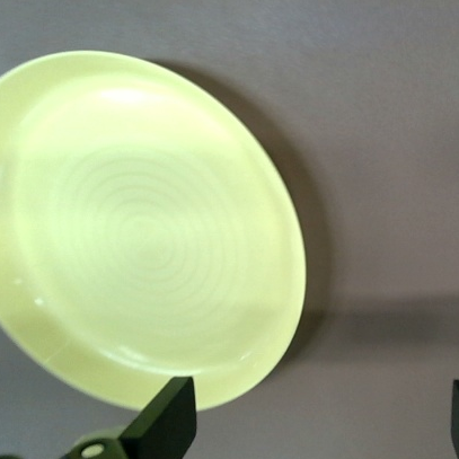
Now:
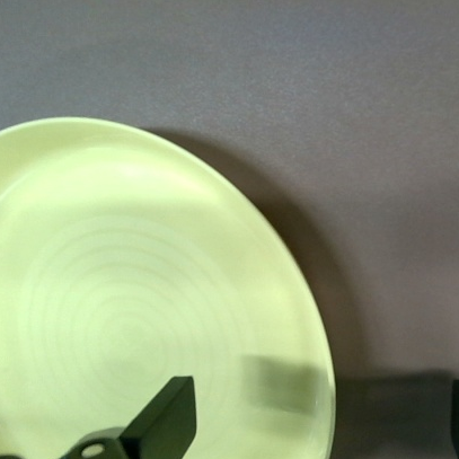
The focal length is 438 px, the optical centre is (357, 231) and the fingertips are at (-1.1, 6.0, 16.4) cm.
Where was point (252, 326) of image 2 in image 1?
[246, 245]
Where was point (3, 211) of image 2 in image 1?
[26, 134]
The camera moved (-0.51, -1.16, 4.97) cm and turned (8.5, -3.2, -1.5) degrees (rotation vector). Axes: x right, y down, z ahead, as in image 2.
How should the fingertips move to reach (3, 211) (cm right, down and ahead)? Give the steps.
Same point in image 1: (26, 134)
Lens distortion: small
Corrected for the turn = (26, 134) rotated by (-8.5, 3.2, 1.5) degrees = (71, 195)
Disparity in x = 71 - 3 = 68 px
Pixels from centre = 71 - 357 = -286 px
Depth = (focal length · move right - pixels from centre · move ahead) / disparity = (438 · (-0.51) - (-286) · 4.97) / 68 = (-223.38 - (-1421.42)) / 68 = 1198.04 / 68 = 17.6 cm
Right of the camera ≈ -14.4 cm
Down from the camera ≈ -0.8 cm
Offset = (right, down, depth) - fingertips = (-14.4, -0.8, 17.6) - (-1.1, 6.0, 16.4) = (-13.3, -6.8, 1.2) cm
Is that point where the fingertips would close? no
